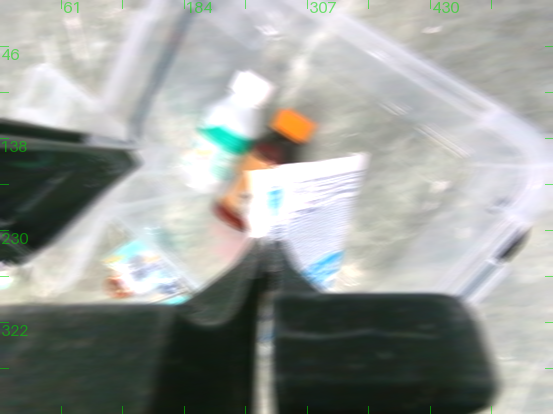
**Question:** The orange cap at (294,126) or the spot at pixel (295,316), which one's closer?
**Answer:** The spot at pixel (295,316)

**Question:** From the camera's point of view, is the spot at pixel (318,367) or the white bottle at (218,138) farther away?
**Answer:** The white bottle at (218,138)

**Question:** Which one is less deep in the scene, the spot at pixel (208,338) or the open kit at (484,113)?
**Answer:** The spot at pixel (208,338)

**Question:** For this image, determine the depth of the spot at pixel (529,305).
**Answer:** Around 24.8 centimeters

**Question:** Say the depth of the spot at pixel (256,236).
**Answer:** Around 14.5 centimeters

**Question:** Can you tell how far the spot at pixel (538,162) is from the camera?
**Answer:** Around 23.6 centimeters

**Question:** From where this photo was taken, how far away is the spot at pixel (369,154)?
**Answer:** Around 27.2 centimeters

